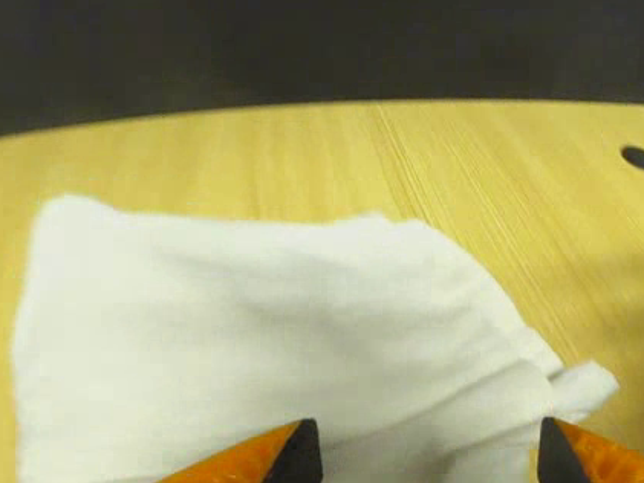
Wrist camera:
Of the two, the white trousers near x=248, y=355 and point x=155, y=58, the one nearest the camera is the white trousers near x=248, y=355.
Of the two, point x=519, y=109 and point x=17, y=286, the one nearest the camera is point x=17, y=286.
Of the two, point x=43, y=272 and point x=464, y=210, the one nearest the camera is point x=43, y=272.
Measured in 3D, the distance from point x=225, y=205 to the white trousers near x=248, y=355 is 18.9 cm.
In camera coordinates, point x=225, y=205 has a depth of 45.2 cm.
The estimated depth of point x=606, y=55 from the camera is 45.7 cm.
